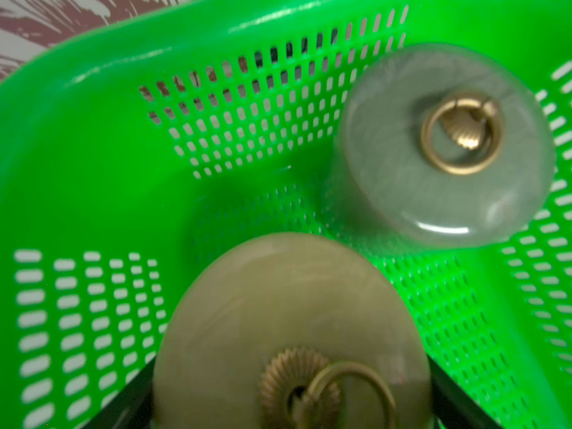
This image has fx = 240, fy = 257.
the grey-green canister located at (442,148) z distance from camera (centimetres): 7.9
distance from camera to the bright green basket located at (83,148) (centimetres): 10.4
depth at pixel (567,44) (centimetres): 9.9
